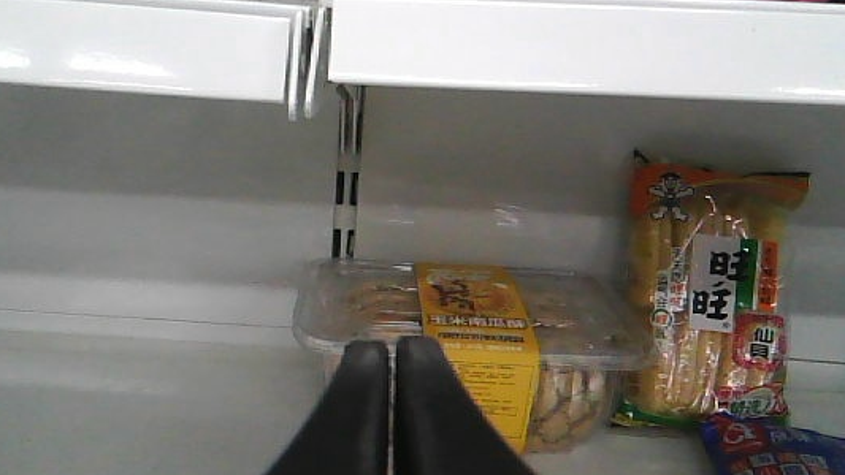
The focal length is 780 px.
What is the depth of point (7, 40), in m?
0.277
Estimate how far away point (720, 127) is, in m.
0.622
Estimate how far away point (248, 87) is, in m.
0.261
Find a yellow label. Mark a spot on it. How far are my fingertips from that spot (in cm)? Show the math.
Where the fingertips would meet: at (390, 397), depth ≈ 12.0 cm
Yellow label: at (471, 304), depth ≈ 55.0 cm
Forward = object depth - fingertip depth = 55.0 - 12.0 = 43.0 cm
Right of the fingertips ≈ 5.7 cm
Down from the fingertips ≈ 4.2 cm
Total distance = sqrt(forward^2 + right^2 + down^2) = sqrt(43.0^2 + 5.7^2 + 4.2^2) = 43.6 cm
